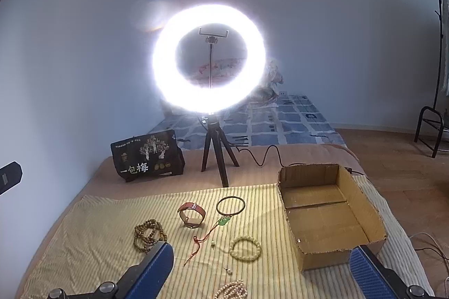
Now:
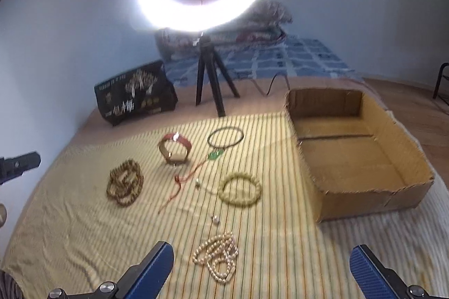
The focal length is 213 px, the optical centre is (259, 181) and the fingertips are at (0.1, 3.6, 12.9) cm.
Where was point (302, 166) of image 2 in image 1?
[290, 231]
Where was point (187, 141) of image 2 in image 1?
[202, 209]
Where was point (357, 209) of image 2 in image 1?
[329, 261]
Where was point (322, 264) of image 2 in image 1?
out of view
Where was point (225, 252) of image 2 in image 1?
[238, 293]
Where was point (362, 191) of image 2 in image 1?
[330, 251]
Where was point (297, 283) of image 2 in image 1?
out of view
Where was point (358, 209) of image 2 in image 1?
[330, 261]
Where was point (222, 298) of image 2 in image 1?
out of view
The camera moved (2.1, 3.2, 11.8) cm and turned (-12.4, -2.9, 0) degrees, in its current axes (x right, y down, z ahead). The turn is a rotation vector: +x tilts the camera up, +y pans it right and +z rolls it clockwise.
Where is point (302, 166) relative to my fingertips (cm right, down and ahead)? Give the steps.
Match in image 1: (290, 231)
Lens distortion: too large to triangulate
Estimated depth ~ 25.6 cm
Right of the camera = (x - centre x) * depth / focal length = (302 - 259) * 25.6 / 213 = 5.2 cm
Down from the camera = (y - centre y) * depth / focal length = (166 - 181) * 25.6 / 213 = -1.8 cm
From the fingertips = (right, down, depth) - fingertips = (5.2, -1.8, 25.6) - (0.1, 3.6, 12.9) = (5.1, -5.4, 12.7) cm
Between the fingers? no
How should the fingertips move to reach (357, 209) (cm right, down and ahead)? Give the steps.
Match in image 1: (329, 261)
Lens distortion: large, but it has little effect on this depth
With the camera's turn undone = (329, 261) rotated by (12.4, 2.9, 0) degrees = (337, 213)
Shift in x = 337 - 357 = -20 px
Pixels from centre = 337 - 259 = 78 px
Depth = (focal length * move right - pixels from centre * move ahead) / shift = (213 * 2.1 - 78 * 11.8) / (-20) = (447.3 - 920.4) / (-20) = -473.1 / (-20) = 23.7 cm
Right of the camera ~ 11.8 cm
Down from the camera ~ 3.4 cm
From the fingertips = (right, down, depth) - fingertips = (11.8, 3.4, 23.7) - (0.1, 3.6, 12.9) = (11.7, -0.2, 10.8) cm
Between the fingers? no
